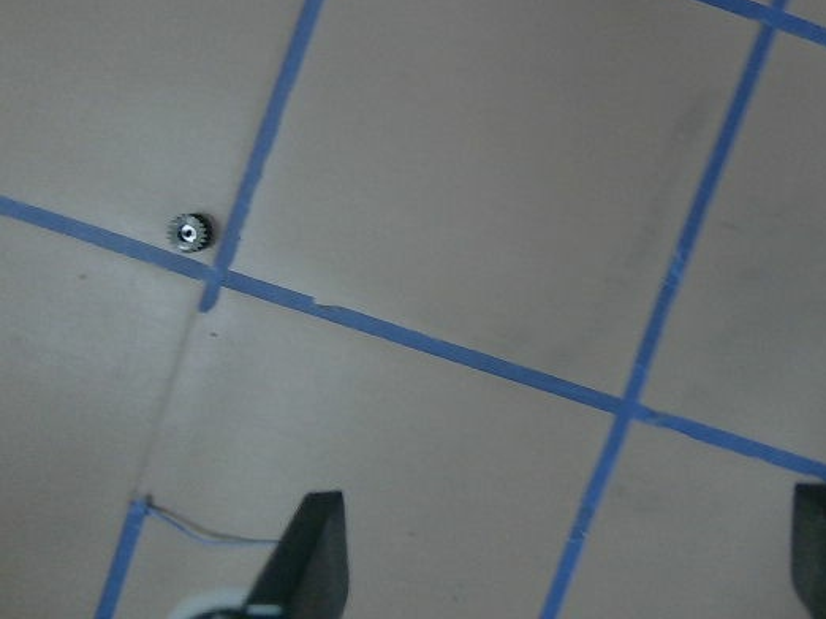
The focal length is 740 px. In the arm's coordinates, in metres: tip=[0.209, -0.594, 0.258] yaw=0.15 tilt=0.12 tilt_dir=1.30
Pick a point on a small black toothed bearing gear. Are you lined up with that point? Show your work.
Small black toothed bearing gear: at (192, 231)
Where the gripper would land: (510, 338)
Offset right in the picture ≈ -0.176 m
Offset up in the picture ≈ 0.065 m
Picture right, in the arm's axes = (cos(yaw), sin(yaw)) = (cos(0.15), sin(0.15)) = (0.989, 0.149)
Picture up, in the arm's axes = (-sin(yaw), cos(yaw)) = (-0.149, 0.989)
Move = offset right × picture right + offset up × picture up = -0.176 × (0.989, 0.149) + 0.065 × (-0.149, 0.989) = (-0.184, 0.038) m
Goal = tip + move = (0.209, -0.594) + (-0.184, 0.038) = (0.025, -0.556) m
Length of the move = √((-0.184)² + 0.038²) = 0.188 m
Lined up (within 0.02 m)? 0.188 ≥ 0.02, so no
